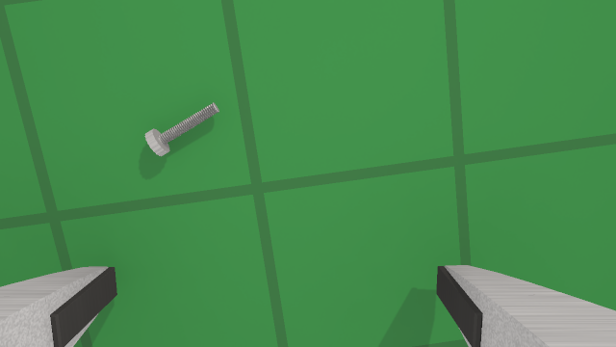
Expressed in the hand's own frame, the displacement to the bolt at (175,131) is 1.0 inches to the left, 1.6 inches up and 0.1 inches back.
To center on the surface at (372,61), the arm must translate right.
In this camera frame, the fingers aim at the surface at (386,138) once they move up.
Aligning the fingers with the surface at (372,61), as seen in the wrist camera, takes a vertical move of 2.4 inches up.
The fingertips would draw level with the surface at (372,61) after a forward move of 0.2 inches.
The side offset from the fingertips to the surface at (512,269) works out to 2.8 inches to the right.
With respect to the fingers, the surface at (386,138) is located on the right.
